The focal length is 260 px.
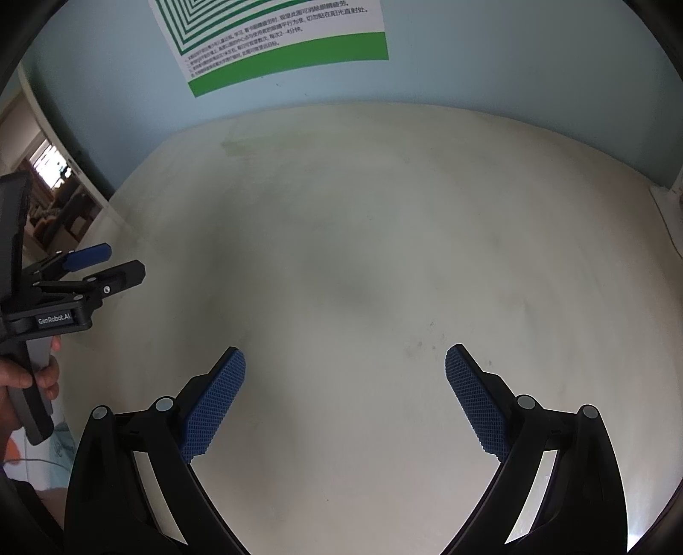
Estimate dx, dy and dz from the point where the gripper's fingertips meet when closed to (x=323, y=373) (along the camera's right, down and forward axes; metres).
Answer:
(-0.015, 0.026, 0.034)

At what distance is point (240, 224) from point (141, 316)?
15.3 centimetres

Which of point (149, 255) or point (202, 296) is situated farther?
point (149, 255)

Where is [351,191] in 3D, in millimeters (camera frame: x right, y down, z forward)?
(7, -85, 246)

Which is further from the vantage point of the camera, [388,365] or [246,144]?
[246,144]

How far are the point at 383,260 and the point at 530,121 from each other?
355mm

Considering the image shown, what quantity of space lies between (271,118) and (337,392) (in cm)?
45.4

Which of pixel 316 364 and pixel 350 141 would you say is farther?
pixel 350 141

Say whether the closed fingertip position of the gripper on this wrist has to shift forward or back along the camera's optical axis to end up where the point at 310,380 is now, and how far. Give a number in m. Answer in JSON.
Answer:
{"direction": "forward", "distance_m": 0.033}

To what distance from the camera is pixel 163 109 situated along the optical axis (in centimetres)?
50.5

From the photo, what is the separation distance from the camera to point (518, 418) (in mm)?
60

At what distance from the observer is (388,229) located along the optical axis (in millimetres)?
213

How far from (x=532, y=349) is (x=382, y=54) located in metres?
0.43

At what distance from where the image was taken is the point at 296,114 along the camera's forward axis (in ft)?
1.25

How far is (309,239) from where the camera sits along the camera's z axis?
0.22m

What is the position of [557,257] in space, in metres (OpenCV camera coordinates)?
(0.179, -0.018, 0.167)

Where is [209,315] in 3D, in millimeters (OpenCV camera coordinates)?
(-117, 32, 205)

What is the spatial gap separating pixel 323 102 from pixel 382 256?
373 mm

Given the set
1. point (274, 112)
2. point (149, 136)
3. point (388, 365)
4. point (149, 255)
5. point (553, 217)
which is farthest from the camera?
point (149, 136)

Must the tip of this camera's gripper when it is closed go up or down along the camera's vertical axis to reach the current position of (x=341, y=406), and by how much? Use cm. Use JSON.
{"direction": "down", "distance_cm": 4.3}

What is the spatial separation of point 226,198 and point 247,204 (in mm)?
44

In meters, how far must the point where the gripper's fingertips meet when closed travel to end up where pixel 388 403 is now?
0.05

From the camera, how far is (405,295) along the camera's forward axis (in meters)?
0.18

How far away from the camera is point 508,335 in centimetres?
14.9

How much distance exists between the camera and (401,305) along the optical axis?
17.8cm

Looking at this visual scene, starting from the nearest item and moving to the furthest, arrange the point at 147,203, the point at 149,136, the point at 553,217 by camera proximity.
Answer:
the point at 553,217, the point at 147,203, the point at 149,136

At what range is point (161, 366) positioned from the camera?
187 mm
